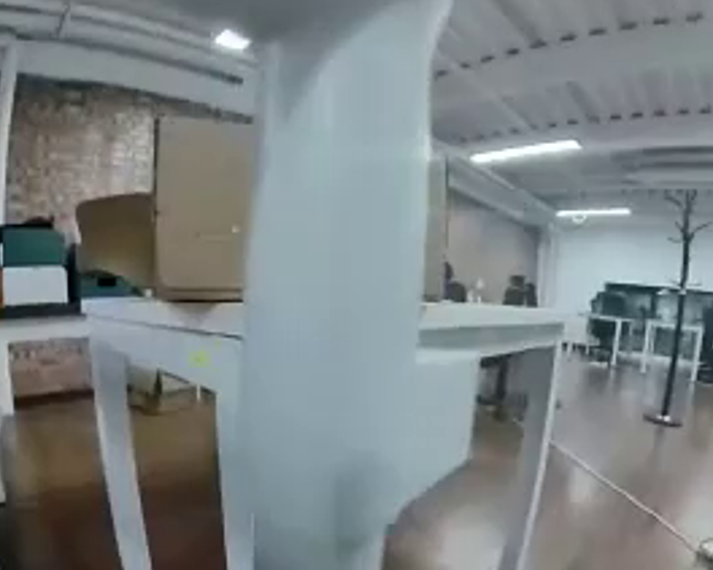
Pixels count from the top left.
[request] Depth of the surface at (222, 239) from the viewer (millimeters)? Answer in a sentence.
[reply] Seen from the camera, the surface at (222, 239) lies at a depth of 293 mm.
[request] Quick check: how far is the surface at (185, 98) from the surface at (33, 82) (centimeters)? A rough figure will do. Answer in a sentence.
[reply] A straight line from the surface at (185, 98) to the surface at (33, 82) would be 117 cm long.
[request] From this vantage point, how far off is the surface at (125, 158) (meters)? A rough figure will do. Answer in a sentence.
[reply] The surface at (125, 158) appears at a camera distance of 2.86 m.
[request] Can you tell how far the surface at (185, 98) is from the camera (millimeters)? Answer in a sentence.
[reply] The camera sees the surface at (185, 98) at a depth of 3193 mm.
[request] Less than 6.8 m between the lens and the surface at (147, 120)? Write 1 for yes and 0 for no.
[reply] 1
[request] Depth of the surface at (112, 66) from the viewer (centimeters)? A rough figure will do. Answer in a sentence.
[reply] Measured from the camera, the surface at (112, 66) is 275 cm away.
